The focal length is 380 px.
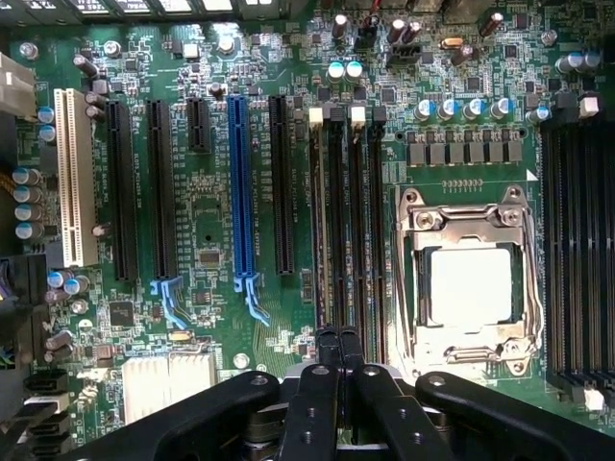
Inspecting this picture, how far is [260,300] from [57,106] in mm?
136

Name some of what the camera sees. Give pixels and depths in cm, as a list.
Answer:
- processor socket (469, 283): 19.5 cm

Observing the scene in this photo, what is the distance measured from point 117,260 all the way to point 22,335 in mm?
55

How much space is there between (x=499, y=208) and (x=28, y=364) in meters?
0.253

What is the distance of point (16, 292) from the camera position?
0.175m

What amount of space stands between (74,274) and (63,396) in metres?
0.063

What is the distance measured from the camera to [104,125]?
7.61 inches

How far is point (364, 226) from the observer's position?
197mm

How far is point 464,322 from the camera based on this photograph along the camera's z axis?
196 millimetres

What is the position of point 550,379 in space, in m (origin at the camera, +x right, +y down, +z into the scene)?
(0.131, 0.078, 0.202)

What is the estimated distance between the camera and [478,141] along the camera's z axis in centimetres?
19.9

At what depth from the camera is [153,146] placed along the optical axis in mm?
188

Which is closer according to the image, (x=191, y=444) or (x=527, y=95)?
(x=191, y=444)

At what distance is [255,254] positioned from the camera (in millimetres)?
198

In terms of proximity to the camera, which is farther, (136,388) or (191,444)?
(136,388)

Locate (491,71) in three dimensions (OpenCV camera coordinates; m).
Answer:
(0.098, -0.087, 0.199)

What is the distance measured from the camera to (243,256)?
19.2cm

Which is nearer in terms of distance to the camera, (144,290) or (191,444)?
(191,444)
